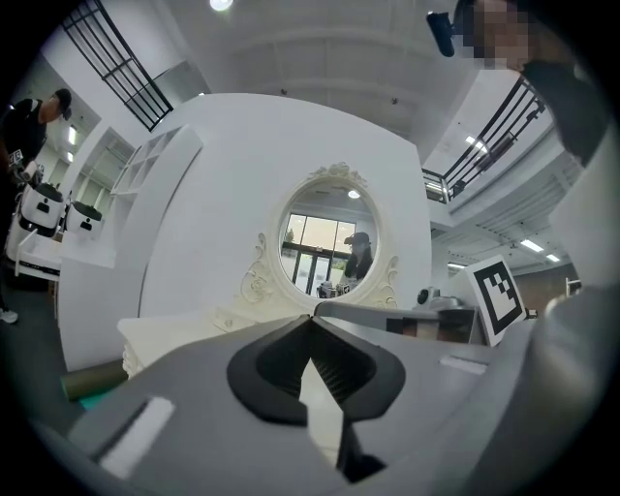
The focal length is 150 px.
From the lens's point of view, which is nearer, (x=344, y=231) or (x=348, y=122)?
(x=344, y=231)

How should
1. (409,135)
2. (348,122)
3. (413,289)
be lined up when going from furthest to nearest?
(409,135), (348,122), (413,289)

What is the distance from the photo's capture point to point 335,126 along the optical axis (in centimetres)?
88.0

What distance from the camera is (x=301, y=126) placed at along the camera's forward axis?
0.903 meters

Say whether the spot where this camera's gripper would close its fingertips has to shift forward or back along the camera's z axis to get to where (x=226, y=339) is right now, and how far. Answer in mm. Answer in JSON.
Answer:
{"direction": "back", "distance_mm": 44}

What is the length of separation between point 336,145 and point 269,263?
829mm

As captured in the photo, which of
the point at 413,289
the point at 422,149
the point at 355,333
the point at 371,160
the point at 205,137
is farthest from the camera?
the point at 422,149

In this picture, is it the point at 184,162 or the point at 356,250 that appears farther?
the point at 184,162

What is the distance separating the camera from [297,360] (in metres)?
0.086

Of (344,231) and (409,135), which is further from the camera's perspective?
(409,135)

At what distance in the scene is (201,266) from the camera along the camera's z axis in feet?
2.219

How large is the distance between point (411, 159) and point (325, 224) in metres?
0.775

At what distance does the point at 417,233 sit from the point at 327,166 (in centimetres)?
57.0

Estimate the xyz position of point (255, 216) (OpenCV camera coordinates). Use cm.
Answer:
(-28.4, -16.0, 73.1)

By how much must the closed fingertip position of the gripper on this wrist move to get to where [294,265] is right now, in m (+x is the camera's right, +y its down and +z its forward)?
(-0.073, 0.032, 0.538)

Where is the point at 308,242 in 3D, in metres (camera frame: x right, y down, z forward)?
(-0.004, -0.020, 0.681)

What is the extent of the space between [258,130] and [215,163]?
1.394 ft

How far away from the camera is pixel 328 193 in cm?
73.4

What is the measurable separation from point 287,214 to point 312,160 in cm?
39.6

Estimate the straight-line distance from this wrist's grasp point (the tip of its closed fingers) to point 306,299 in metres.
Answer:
0.476

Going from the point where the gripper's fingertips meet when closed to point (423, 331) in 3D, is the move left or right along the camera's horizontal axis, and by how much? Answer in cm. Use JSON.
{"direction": "right", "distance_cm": 8.1}

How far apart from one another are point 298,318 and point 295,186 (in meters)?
0.704

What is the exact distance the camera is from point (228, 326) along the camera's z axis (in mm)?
439

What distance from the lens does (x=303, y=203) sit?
2.369 ft

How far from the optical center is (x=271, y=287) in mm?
592

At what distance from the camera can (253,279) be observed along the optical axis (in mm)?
605

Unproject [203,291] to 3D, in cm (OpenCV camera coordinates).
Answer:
(-54.4, 22.8, 64.1)
